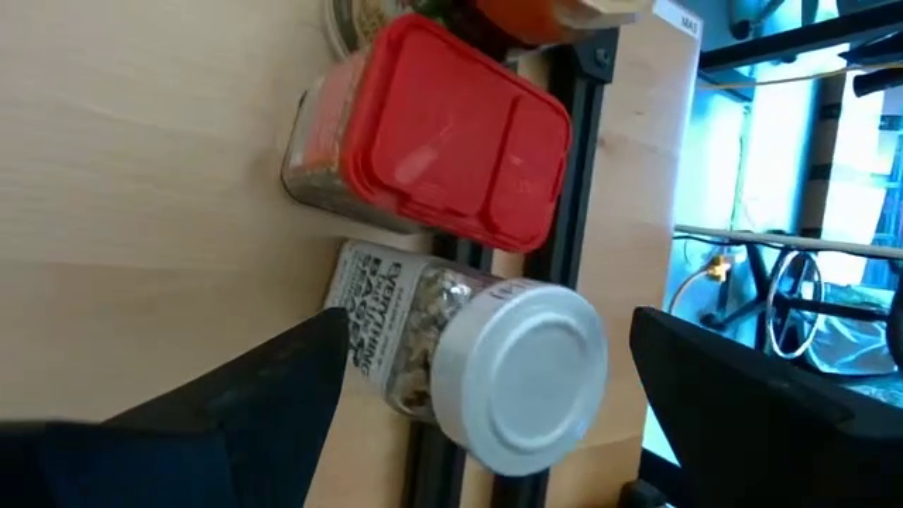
Estimate the camera-relative 3D coordinates of the white-lidded jar. Units: inches. Axes: x right, y down, z forward.
0.3, 0.8, 3.9
Using camera axes x right, y down, z forward, what displacement in inches would take the gripper's fingertips to the lid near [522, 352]?
0.2, 0.1, -0.2
